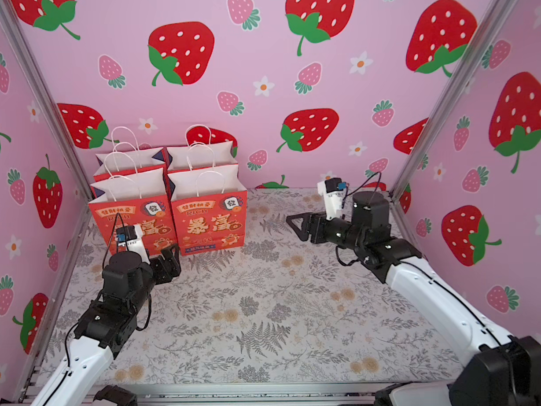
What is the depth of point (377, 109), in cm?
101.6
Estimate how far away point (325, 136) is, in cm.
109.6
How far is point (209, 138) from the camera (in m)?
0.982
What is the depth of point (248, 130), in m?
1.077
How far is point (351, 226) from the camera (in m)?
0.679
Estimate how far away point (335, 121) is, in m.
1.053
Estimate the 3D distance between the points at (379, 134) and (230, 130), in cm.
50.3
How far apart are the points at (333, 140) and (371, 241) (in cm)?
58.0
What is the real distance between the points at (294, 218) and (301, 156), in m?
0.464
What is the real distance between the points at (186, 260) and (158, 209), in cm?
22.5
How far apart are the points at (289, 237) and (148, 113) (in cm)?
62.1
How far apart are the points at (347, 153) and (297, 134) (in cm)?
20.8
